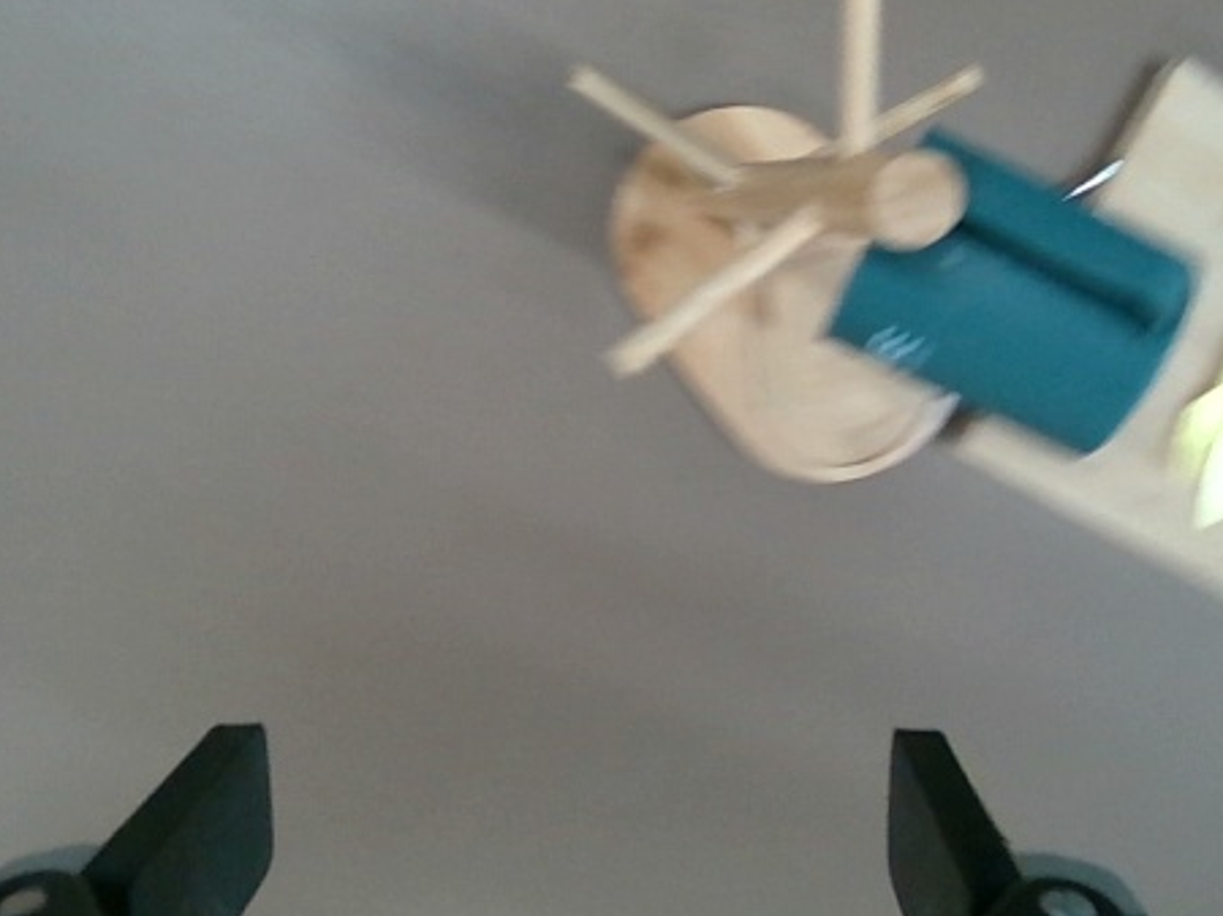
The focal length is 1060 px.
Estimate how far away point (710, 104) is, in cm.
54.2
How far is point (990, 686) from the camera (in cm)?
63.2
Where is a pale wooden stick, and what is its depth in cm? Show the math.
Pixel: (645, 346)
Edge pixels: (611, 370), (819, 217)
Size in pixels = √((819 − 611)² + (370 − 217)²) = 258 px
True size ≈ 7.8 cm
Depth = focal length × true size ÷ size in pixels = 1060 × 7.8 ÷ 258 = 32.0 cm
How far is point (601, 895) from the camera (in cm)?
62.2
